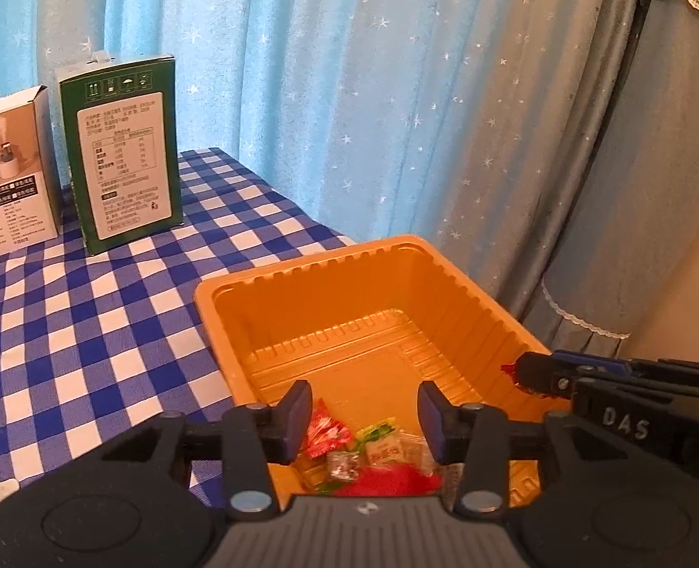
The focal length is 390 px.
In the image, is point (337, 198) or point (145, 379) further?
point (337, 198)

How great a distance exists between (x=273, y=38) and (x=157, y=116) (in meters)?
0.427

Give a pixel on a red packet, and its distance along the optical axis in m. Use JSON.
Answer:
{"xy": [388, 482], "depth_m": 0.212}

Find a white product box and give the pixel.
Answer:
(5, 169)

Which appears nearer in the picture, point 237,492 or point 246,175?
point 237,492

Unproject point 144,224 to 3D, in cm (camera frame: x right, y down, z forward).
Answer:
(-24.2, -7.1, 41.9)

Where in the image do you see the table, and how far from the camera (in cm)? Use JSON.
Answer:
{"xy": [88, 317], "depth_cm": 31.7}

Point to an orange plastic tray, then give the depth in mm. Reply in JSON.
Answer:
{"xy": [318, 324], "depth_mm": 349}

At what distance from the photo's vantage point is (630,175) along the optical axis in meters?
0.817

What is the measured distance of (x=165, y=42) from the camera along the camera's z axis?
0.527 m

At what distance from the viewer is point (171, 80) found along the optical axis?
348 mm

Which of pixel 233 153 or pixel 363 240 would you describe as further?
pixel 363 240

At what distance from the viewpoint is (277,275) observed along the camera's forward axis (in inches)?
12.11

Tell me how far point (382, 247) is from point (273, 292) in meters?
0.109

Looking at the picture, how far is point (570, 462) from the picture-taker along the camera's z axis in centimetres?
6.4

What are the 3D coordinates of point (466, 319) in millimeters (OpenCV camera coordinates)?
(99, 30, 326)

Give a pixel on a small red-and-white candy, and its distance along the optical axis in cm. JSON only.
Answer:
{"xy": [327, 431], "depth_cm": 25.3}

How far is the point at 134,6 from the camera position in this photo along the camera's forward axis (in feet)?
1.657

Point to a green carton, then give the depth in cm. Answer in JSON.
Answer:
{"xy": [124, 149], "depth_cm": 35.4}

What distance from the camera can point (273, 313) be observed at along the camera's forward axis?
1.049 ft

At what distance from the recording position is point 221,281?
0.947ft

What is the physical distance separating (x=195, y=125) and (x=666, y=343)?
4.803 feet
